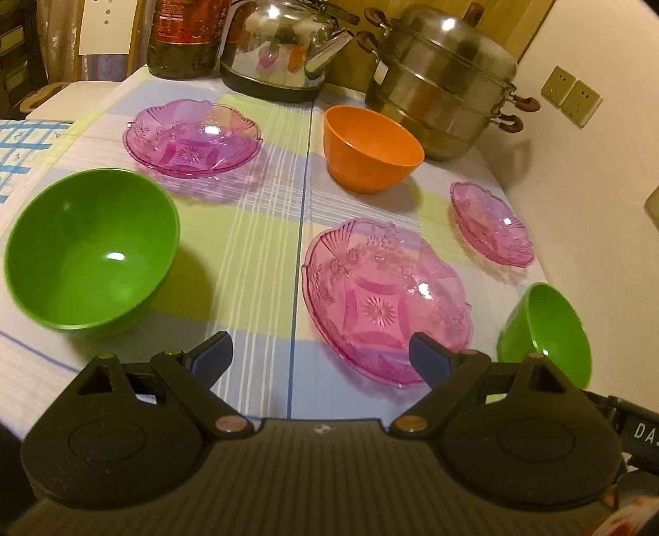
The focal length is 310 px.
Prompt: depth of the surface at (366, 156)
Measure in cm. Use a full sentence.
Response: Looking through the camera, the surface at (366, 156) is about 35.5 centimeters away.

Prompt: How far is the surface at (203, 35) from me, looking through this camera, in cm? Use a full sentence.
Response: The depth of the surface at (203, 35) is 43.9 centimeters.

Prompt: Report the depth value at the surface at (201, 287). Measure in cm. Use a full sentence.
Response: The surface at (201, 287) lies at roughly 27.7 centimeters from the camera.

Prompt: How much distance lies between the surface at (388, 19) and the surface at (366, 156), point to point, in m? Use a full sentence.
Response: In the real scene, the surface at (388, 19) and the surface at (366, 156) are separated by 0.479 meters, point to point.

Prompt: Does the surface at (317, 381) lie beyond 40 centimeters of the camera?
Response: no

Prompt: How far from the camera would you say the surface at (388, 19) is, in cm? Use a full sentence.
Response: Seen from the camera, the surface at (388, 19) lies at a depth of 53.3 centimeters.

